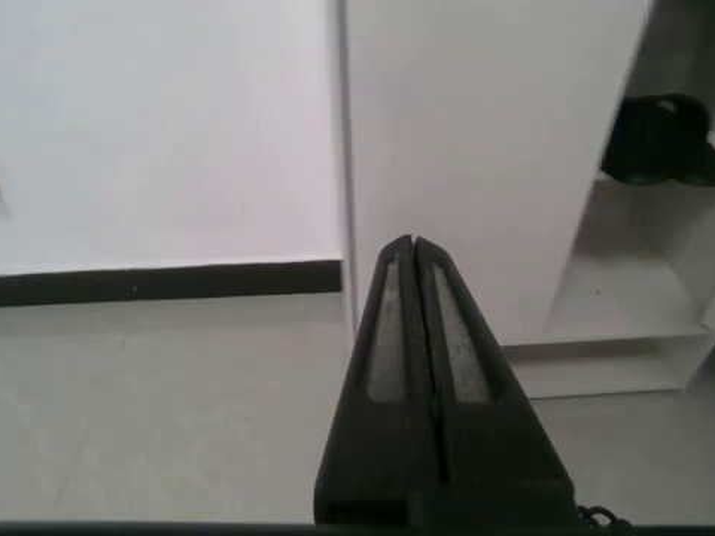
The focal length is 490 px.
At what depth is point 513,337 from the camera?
0.53 meters

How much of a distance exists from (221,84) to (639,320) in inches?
21.40

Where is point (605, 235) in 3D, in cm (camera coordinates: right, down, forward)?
(32.7, -4.3, 62.8)

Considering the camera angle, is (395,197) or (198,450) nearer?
(395,197)

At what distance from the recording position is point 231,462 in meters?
0.55

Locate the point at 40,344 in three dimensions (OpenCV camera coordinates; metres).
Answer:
(-0.436, 0.106, 0.672)

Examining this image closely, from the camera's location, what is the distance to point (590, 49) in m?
0.33

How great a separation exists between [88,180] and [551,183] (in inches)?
21.58

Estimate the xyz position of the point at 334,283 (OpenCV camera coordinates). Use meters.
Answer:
(-0.035, 0.023, 0.724)

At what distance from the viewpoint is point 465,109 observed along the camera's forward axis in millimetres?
357

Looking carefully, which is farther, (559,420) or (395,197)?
(559,420)

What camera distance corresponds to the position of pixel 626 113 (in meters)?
0.50

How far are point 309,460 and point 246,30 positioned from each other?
0.48m

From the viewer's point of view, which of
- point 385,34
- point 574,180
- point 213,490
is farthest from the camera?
point 213,490

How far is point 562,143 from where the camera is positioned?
37.6 cm

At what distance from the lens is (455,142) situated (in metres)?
0.37

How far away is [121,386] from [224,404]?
0.458 ft

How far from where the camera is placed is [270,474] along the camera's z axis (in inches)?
21.23

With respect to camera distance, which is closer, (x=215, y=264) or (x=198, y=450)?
(x=198, y=450)

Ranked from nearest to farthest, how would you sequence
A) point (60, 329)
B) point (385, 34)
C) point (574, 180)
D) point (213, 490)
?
point (385, 34), point (574, 180), point (213, 490), point (60, 329)

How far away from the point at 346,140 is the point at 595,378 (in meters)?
0.48

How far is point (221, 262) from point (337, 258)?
166mm

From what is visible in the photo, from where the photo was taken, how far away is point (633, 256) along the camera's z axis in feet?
1.97
